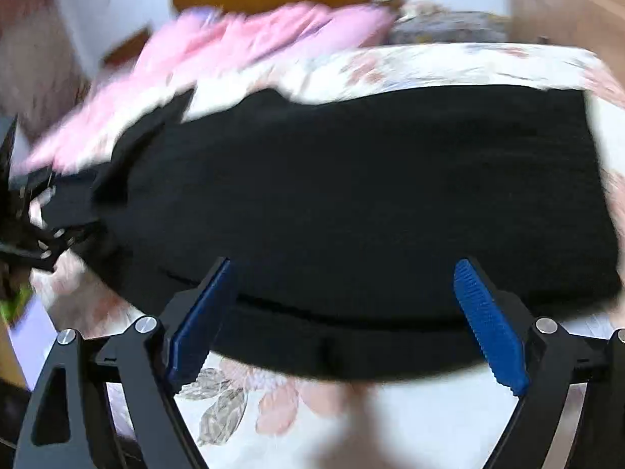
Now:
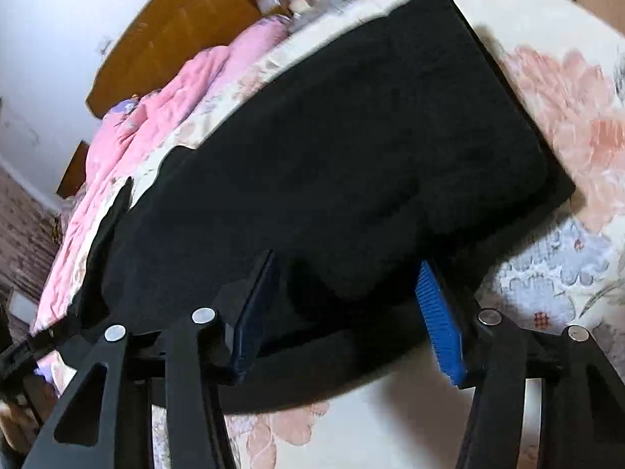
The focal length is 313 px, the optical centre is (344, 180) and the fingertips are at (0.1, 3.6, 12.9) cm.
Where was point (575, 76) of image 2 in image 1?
out of view
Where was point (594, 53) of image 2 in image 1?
out of view
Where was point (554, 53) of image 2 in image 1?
out of view
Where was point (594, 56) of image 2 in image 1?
out of view
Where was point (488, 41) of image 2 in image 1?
[595, 153]
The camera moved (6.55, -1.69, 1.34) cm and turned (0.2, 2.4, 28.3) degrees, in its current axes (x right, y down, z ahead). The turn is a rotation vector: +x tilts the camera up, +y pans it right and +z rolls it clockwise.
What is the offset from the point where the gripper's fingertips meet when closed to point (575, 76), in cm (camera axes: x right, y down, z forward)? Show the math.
Match in image 1: out of view, so can't triangulate
Depth ≈ 14.4 cm
Right of the camera ≈ 14.1 cm
Down from the camera ≈ -6.3 cm
Offset = (right, down, depth) − fingertips = (14.1, -6.3, 14.4) − (0.1, 3.6, 12.9) = (14.0, -9.9, 1.5) cm
Would closing now pinch that exact spot? no
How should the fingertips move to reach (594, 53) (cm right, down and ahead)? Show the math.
Match in image 1: out of view, so can't triangulate
Depth ≈ 14.1 cm
Right of the camera ≈ 16.3 cm
Down from the camera ≈ -8.2 cm
Offset = (right, down, depth) − fingertips = (16.3, -8.2, 14.1) − (0.1, 3.6, 12.9) = (16.2, -11.8, 1.2) cm
Would closing now pinch that exact spot? no
